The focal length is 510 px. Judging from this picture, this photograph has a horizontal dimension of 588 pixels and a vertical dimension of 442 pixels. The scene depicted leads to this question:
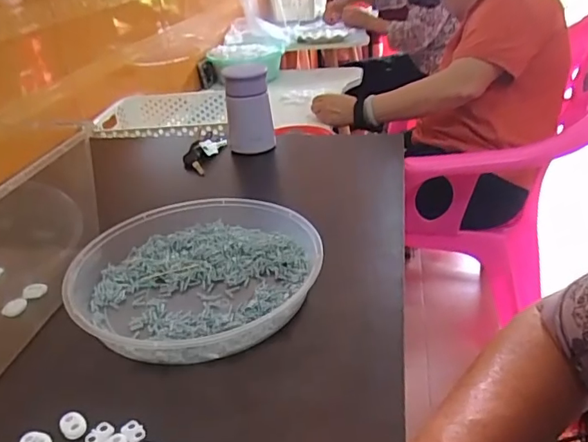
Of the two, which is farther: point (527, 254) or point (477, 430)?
point (527, 254)

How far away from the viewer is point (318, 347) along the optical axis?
1.396ft

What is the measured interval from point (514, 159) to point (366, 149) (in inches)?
16.08

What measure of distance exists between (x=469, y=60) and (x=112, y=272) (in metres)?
0.918

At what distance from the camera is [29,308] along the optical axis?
50.8 cm

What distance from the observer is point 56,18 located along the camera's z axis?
0.957m

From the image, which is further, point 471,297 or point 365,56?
point 365,56

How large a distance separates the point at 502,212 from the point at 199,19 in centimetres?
143.3

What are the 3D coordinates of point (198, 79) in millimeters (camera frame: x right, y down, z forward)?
(-318, -470, 1696)

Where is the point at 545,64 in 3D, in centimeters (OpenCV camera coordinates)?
(56.5, -35.1, 114.6)

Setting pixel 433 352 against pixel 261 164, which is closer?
pixel 261 164

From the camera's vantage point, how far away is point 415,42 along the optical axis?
6.073ft

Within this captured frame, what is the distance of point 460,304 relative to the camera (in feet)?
5.606

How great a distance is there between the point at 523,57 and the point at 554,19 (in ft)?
0.359

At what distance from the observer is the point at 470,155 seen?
101.7cm

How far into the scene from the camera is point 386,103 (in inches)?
45.13

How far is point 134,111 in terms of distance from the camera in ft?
3.713

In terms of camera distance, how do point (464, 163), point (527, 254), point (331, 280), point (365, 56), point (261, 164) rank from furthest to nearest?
1. point (365, 56)
2. point (527, 254)
3. point (464, 163)
4. point (261, 164)
5. point (331, 280)

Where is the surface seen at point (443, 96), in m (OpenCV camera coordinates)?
(0.323, -0.267, 1.099)

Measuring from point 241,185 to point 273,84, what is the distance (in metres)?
0.967

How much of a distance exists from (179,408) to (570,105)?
1224 mm

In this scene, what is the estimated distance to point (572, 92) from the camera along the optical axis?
1252 mm

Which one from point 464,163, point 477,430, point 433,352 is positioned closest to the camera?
point 477,430
